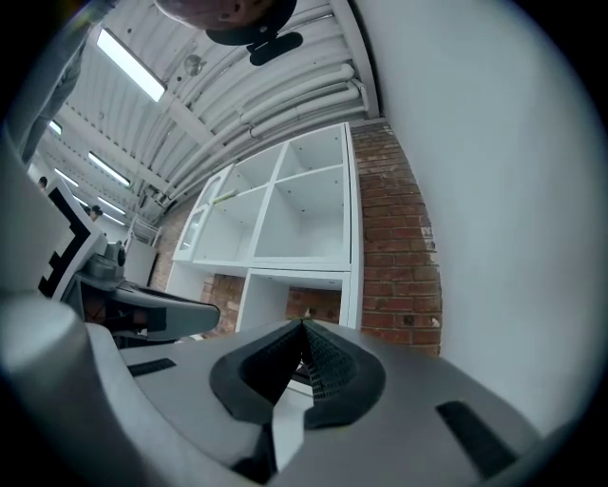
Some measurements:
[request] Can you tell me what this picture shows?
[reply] A wide-angle view over a gripper shows a white cubby-style shelving unit near exposed brick, in a room with long ceiling lights and exposed pipes.
[request] Say which is more distant from the camera: pixel column 322, row 126 or pixel column 231, row 314.
[reply] pixel column 322, row 126
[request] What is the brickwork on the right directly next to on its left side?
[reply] The white shelving unit
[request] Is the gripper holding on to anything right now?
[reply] No, the gripper doesn't appear to be holding anything.
[request] Who's closer to the camera, pixel column 180, row 213 or the shelf seen at column 286, row 258?
[reply] the shelf seen at column 286, row 258
[request] Measure how far the shelf seen at column 286, row 258 and pixel column 381, row 208 are from each other.
[reply] 21.1 inches
